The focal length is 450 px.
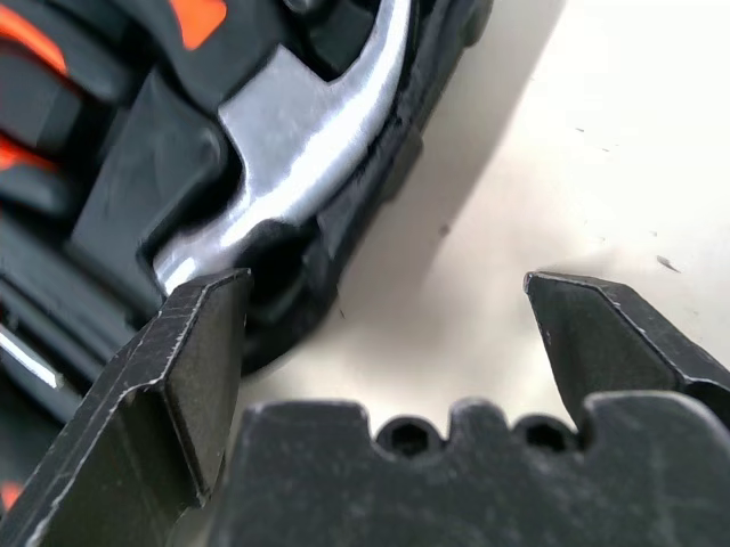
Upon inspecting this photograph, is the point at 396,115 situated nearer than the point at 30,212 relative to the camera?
Yes

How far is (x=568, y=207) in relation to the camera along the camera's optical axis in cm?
10.7

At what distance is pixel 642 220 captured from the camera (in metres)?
0.103

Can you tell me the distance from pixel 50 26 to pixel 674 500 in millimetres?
157

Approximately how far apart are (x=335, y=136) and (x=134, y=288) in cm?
6.2

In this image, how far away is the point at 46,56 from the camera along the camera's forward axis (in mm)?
116

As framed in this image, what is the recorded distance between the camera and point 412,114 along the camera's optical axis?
97 millimetres

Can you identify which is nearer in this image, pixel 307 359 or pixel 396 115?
pixel 396 115

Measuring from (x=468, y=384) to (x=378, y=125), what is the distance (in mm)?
65

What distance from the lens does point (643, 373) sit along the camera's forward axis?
0.223ft

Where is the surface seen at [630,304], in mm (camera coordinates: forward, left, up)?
(75, -45, -6)

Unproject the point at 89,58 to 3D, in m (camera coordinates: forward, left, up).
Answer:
(0.117, 0.071, 0.055)

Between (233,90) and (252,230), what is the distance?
3.4 centimetres

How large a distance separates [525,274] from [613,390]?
0.038 m

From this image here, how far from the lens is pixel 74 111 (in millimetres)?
117

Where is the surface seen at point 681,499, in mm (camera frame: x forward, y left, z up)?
(40, -29, -21)

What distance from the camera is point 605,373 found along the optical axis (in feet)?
0.254

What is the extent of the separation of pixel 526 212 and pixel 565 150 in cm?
1.7

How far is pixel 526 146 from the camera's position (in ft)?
0.362

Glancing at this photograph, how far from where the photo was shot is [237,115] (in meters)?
0.105
